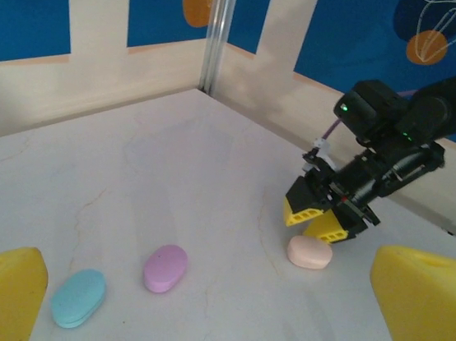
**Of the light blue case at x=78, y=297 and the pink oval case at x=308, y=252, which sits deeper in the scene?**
pink oval case

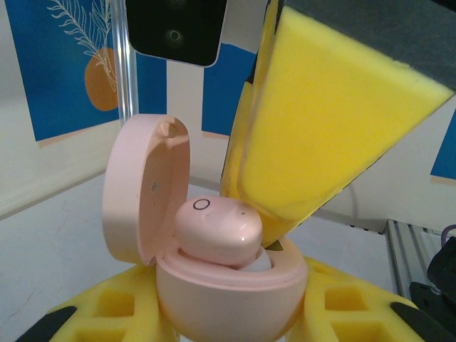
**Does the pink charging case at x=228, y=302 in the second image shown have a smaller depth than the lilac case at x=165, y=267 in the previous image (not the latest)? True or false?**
True.

